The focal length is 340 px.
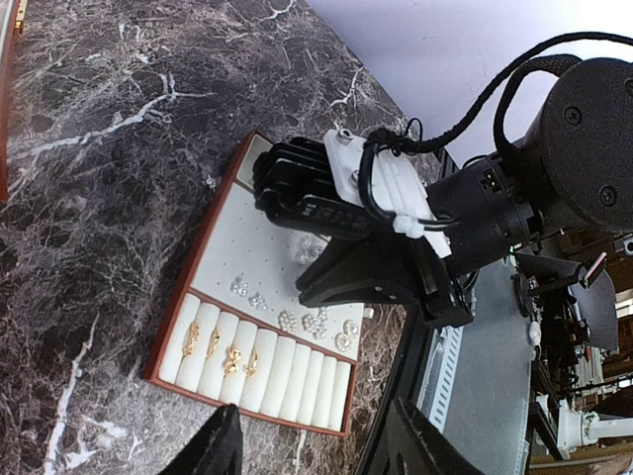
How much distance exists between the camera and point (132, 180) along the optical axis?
0.700 ft

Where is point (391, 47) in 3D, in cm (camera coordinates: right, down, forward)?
(15.9, -36.5, 56.7)

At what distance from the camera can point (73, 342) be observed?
0.156 meters

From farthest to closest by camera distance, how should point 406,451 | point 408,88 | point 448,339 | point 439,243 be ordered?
point 408,88
point 448,339
point 439,243
point 406,451

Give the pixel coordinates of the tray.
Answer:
(248, 212)

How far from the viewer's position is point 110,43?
0.228m

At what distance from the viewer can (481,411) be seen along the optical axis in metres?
0.423

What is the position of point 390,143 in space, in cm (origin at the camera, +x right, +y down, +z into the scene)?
(3.6, -4.2, 14.4)

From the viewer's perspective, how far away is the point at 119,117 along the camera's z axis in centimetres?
21.9

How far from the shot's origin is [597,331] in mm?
2743

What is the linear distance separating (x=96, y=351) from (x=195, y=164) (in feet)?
0.514

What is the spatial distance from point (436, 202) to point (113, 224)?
197 mm

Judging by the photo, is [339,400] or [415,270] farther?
[339,400]

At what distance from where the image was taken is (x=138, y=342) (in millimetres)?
183

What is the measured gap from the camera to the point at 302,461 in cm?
22.4

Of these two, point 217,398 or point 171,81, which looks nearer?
point 217,398

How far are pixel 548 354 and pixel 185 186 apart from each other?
4.104 meters

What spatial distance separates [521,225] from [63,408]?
0.265 metres
